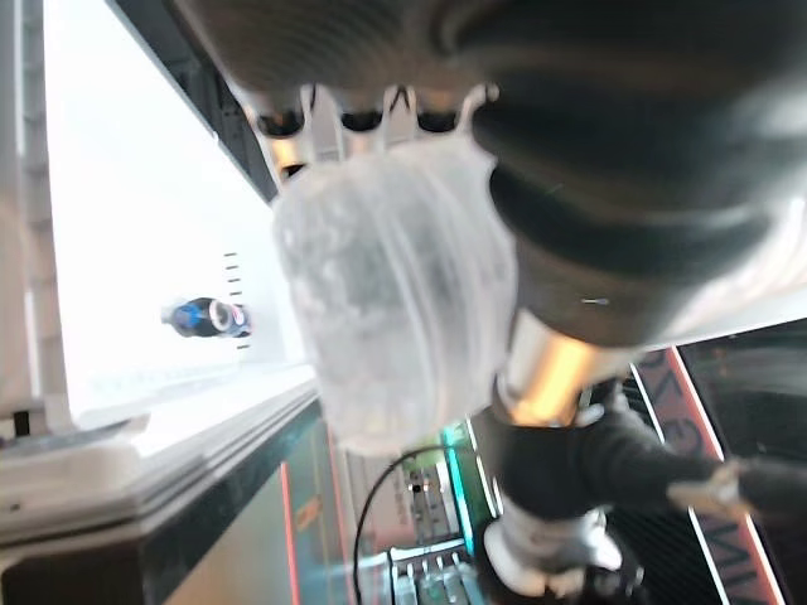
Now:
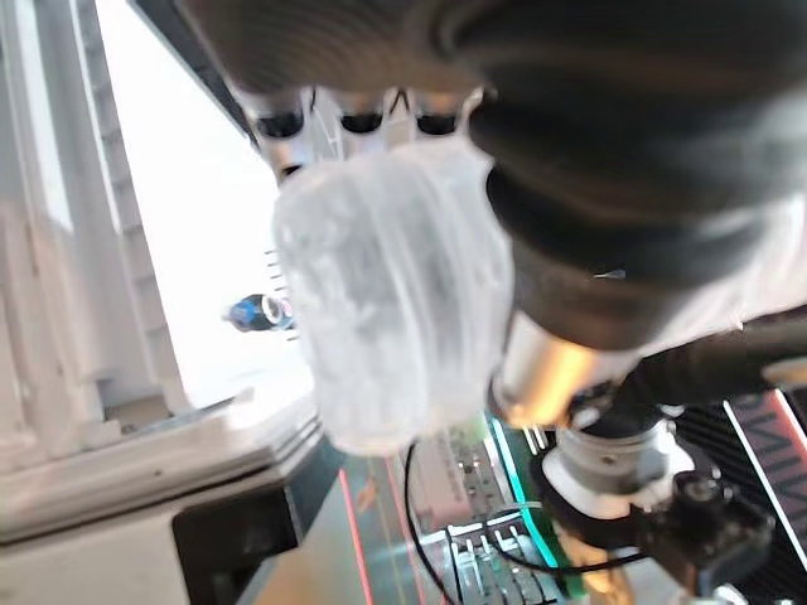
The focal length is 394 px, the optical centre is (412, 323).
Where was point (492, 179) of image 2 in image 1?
on the gripper
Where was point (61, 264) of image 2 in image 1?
out of view
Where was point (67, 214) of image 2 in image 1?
out of view
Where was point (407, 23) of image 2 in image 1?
on the gripper
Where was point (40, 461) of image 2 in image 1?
out of view
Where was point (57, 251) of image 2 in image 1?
out of view
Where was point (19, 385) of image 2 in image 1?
out of view
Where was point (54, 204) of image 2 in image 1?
out of view
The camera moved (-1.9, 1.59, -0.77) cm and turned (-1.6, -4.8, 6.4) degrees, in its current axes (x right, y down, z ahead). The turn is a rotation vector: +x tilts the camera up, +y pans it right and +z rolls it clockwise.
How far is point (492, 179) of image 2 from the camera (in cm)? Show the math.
In image 1: it moves with the camera, so can't triangulate
Estimated depth ~ 8.1 cm
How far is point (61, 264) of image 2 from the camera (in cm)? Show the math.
In image 1: out of view, so can't triangulate
Estimated depth ~ 21.7 cm
